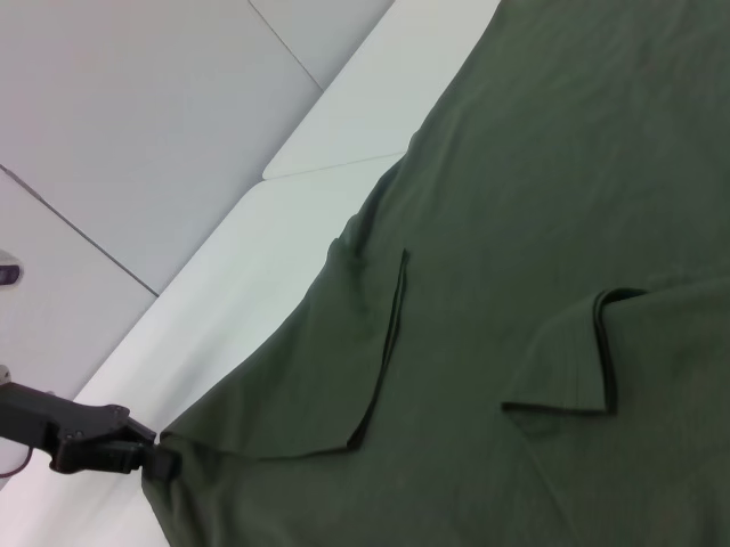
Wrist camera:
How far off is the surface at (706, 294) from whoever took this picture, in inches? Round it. roughly 12in
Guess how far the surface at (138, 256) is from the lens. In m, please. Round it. roughly 0.89m
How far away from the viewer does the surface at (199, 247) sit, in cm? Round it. roughly 94cm
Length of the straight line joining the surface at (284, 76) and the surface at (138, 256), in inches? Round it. roughly 13in
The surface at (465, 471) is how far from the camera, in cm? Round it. roughly 35cm
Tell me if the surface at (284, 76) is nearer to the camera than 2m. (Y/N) Y
